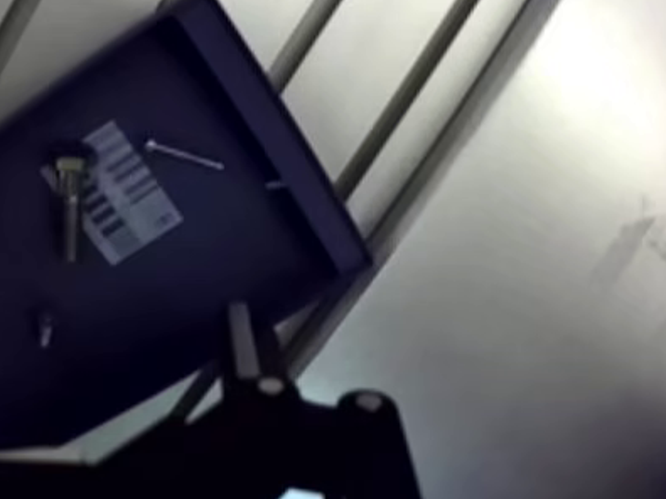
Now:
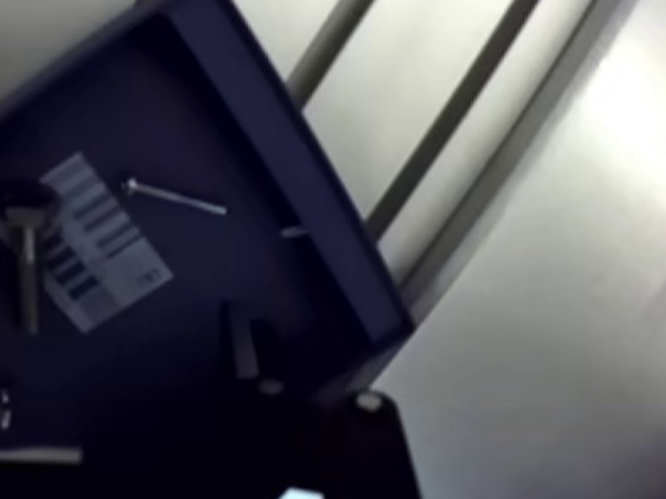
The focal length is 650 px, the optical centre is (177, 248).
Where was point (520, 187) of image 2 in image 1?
[463, 154]
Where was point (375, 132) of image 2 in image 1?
[341, 109]
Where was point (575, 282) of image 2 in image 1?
[522, 238]
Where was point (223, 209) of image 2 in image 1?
[221, 165]
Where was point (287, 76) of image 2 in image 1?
[269, 66]
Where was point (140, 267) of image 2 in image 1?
[157, 211]
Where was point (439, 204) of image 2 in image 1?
[398, 169]
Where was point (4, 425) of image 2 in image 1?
[44, 343]
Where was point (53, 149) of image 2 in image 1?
[92, 117]
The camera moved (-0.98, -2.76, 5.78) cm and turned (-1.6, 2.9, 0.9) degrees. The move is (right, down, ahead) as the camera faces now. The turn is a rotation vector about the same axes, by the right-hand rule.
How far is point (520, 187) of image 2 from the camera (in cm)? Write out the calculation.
In image 1: (463, 154)
Lens distortion: too large to triangulate
Estimated depth ≈ 19.7 cm
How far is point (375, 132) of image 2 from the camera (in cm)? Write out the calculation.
In image 1: (341, 109)
Lens distortion: too large to triangulate
Estimated depth ≈ 19.6 cm
